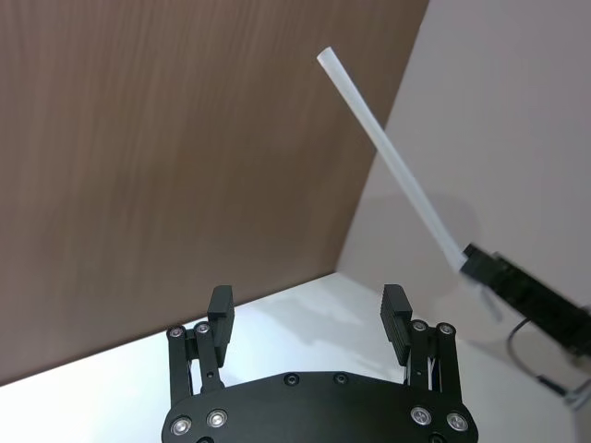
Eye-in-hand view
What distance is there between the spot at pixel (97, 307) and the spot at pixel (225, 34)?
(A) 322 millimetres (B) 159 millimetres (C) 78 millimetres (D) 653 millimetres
(A)
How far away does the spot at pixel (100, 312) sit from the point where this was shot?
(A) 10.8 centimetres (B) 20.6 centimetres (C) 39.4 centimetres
(C)
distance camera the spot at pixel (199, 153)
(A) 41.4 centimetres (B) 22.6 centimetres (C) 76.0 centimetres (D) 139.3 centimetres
(A)
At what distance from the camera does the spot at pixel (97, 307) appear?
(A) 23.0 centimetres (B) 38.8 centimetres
(B)
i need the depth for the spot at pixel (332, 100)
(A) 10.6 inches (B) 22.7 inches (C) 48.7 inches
(B)
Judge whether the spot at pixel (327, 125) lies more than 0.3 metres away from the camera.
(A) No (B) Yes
(B)
